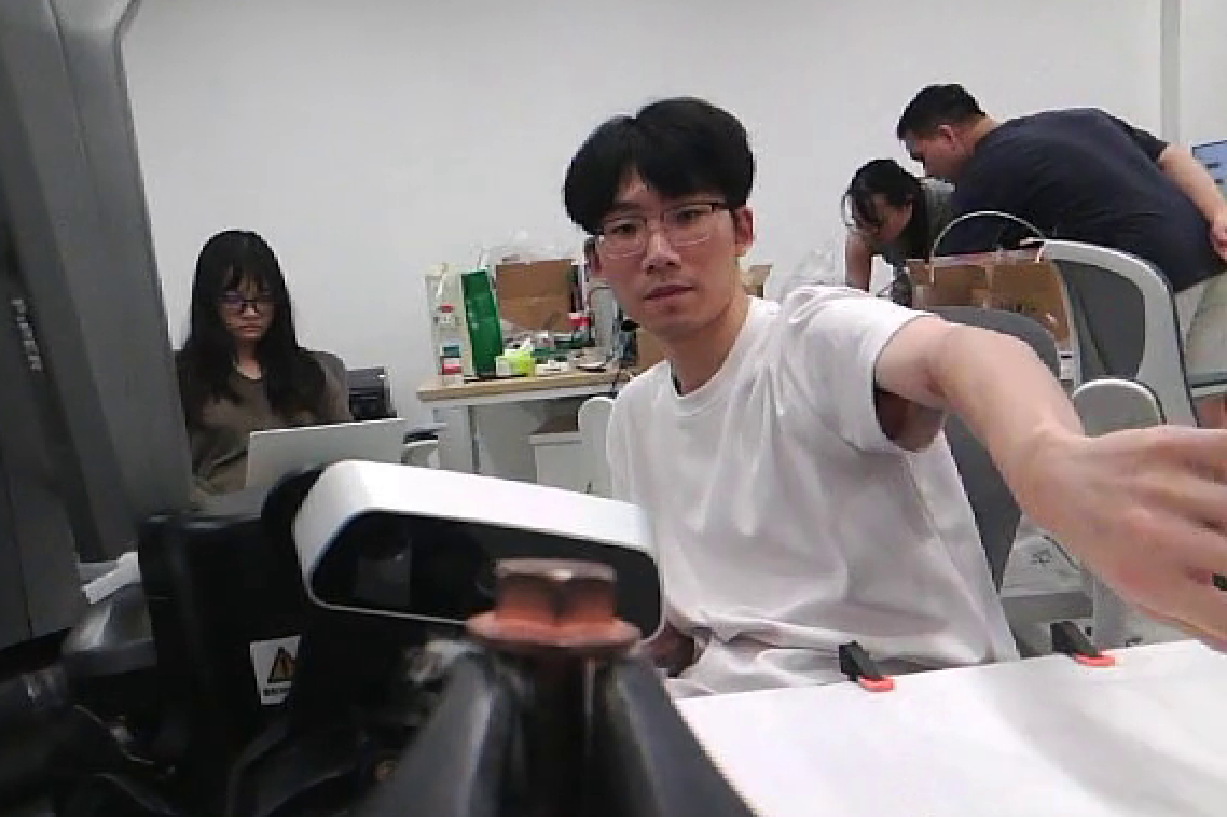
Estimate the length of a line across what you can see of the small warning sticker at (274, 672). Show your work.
Physical size ~ 1.5 cm
Opposite edges: (274, 639), (274, 703)
Size in pixels = 703 - 639 = 64 px
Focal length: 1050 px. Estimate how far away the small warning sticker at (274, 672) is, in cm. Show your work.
Depth = focal length * physical size / size in pixels = 1050 * 1.5 / 64 = 24.6 cm
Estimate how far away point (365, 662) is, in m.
0.211
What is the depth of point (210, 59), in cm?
352.8
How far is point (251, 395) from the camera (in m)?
2.284
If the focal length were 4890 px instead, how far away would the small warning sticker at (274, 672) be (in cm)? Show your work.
Depth = focal length * physical size / size in pixels = 4890 * 1.5 / 64 = 114.6 cm
